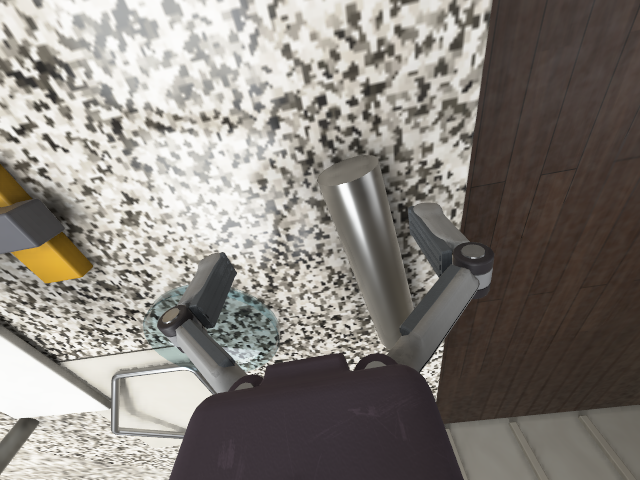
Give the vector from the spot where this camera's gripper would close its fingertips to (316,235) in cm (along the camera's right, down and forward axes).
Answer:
(-0.1, -0.4, 6.1)

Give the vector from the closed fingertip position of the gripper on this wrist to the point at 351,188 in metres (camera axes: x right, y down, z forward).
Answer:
(0.018, -0.027, 0.002)

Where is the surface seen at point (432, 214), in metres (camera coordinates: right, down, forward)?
(0.047, -0.011, 0.107)

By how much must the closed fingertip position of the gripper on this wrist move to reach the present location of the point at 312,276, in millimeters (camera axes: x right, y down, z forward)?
(-4, 30, 84)

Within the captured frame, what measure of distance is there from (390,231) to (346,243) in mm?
28

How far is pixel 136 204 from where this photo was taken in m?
0.173

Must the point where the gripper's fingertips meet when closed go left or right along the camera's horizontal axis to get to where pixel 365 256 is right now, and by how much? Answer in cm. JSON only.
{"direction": "right", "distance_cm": 3.0}

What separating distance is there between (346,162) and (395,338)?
5.65 inches

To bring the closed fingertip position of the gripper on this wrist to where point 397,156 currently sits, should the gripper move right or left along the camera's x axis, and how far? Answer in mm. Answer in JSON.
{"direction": "right", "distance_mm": 50}

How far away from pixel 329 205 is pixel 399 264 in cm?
6.5

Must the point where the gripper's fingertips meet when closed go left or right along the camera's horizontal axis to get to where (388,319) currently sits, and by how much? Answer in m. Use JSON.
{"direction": "right", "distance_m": 0.054}

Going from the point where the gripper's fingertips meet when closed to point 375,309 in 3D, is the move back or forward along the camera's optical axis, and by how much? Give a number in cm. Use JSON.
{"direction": "forward", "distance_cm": 6.1}

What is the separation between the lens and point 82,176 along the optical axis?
162 mm

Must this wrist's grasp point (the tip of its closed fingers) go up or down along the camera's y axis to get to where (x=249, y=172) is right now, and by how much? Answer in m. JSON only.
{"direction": "up", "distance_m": 0.043}

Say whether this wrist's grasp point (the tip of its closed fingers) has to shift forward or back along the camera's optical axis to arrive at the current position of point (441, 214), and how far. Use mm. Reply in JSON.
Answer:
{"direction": "back", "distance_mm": 22}

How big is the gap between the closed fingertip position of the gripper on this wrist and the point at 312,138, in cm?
6.5

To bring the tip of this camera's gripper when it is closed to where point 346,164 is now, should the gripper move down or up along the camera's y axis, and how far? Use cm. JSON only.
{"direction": "up", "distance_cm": 4.5}

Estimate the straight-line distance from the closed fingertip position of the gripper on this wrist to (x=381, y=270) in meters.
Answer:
0.057

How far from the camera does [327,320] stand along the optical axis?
0.808ft

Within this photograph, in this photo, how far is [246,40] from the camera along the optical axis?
125 millimetres
